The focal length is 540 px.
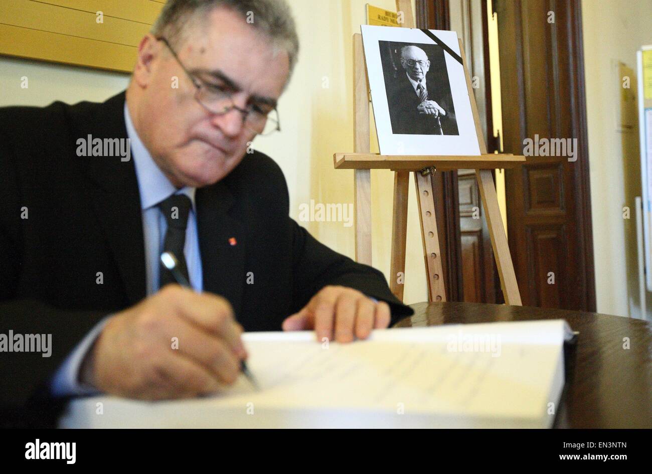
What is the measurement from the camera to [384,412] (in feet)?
1.04

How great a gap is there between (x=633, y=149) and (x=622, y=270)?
24.8 inches

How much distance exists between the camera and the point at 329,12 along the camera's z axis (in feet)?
6.12

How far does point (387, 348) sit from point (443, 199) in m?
2.16

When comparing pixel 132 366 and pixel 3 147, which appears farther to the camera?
pixel 3 147

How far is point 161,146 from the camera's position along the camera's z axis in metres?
0.59

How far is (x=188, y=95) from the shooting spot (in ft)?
1.88

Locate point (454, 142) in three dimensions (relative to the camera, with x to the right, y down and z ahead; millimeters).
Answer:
(395, -292, 1671)

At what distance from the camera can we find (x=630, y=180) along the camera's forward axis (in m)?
2.77

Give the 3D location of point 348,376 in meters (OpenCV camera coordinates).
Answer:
(0.02, 0.10, 0.39)

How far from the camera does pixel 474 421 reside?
0.31 m

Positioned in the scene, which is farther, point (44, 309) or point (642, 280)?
point (642, 280)

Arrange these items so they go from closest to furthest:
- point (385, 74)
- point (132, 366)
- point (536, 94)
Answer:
point (132, 366) → point (385, 74) → point (536, 94)

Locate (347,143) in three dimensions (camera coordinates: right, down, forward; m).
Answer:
(0.08, -0.35, 2.01)

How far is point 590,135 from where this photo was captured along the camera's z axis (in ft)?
8.55

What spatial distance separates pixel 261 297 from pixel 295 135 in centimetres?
107

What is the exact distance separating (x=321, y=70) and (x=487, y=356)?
163cm

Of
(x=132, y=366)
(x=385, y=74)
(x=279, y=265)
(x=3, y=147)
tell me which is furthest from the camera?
(x=385, y=74)

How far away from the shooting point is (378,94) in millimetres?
1642

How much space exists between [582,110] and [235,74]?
2419mm

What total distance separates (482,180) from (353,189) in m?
0.46

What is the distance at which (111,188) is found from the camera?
54 cm

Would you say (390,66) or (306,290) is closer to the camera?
(306,290)
